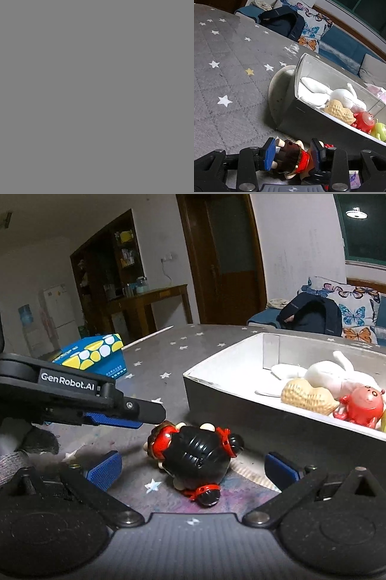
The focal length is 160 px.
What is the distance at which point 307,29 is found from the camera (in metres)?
1.554

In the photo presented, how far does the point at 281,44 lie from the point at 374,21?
105.64 inches

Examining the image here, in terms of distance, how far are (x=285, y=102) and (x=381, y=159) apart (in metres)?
0.205

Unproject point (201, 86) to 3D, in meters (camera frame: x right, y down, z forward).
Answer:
(-0.145, -0.017, 0.234)

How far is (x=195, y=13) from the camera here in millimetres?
425

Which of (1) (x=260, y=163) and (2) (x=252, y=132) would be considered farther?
(2) (x=252, y=132)

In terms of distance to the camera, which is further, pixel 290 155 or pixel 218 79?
pixel 218 79

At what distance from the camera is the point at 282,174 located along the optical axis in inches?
7.60

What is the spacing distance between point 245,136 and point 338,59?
6.205 ft

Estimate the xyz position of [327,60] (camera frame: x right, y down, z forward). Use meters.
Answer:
(0.157, -0.152, 0.649)

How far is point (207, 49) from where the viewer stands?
312mm

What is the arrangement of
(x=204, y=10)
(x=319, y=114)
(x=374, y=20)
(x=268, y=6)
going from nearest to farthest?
1. (x=319, y=114)
2. (x=204, y=10)
3. (x=268, y=6)
4. (x=374, y=20)

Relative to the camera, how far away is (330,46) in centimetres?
187.6

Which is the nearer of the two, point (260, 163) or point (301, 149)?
point (260, 163)

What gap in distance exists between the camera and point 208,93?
231mm

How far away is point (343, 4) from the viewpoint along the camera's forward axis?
2258mm

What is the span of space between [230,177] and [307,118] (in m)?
0.128

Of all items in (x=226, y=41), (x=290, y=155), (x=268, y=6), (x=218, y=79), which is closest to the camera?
(x=290, y=155)

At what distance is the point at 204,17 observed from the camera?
0.428m

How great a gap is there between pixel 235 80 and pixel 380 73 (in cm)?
210.6

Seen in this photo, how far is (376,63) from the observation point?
188.0 centimetres

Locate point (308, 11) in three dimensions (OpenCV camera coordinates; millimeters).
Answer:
(193, -934, 1564)

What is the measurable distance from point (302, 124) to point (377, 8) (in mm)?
2981
